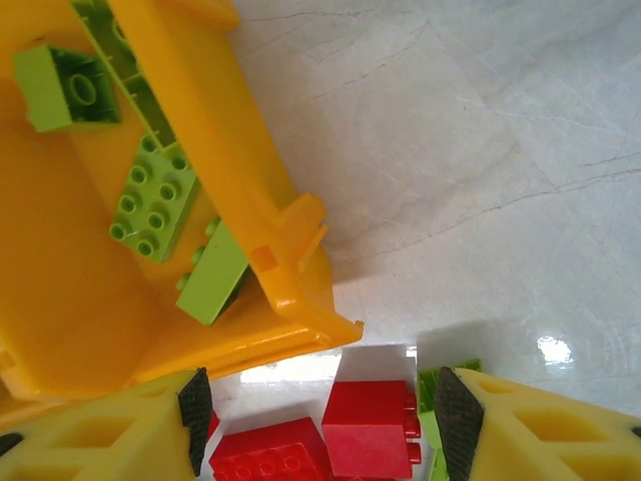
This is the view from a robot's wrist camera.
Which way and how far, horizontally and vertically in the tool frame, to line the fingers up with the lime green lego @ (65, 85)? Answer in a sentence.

The alignment correction needed for the lime green lego @ (65, 85) in the gripper frame is 10.8 centimetres to the left and 5.9 centimetres up.

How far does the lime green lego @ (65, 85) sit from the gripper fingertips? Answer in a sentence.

The gap between the jaw tips and the lime green lego @ (65, 85) is about 16.4 centimetres.

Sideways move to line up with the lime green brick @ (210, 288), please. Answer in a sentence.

The lateral move that lines the hand up with the lime green brick @ (210, 288) is 4.7 centimetres to the left.

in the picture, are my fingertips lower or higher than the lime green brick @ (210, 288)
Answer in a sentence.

In the picture, the fingertips appear lower than the lime green brick @ (210, 288).

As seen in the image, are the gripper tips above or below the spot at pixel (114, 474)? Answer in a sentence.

In the image, the gripper tips are above the spot at pixel (114, 474).

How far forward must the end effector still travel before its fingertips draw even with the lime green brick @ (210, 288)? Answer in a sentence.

Counting only the direction the gripper points, the lime green brick @ (210, 288) is ahead of the jaw tips by 7.6 centimetres.

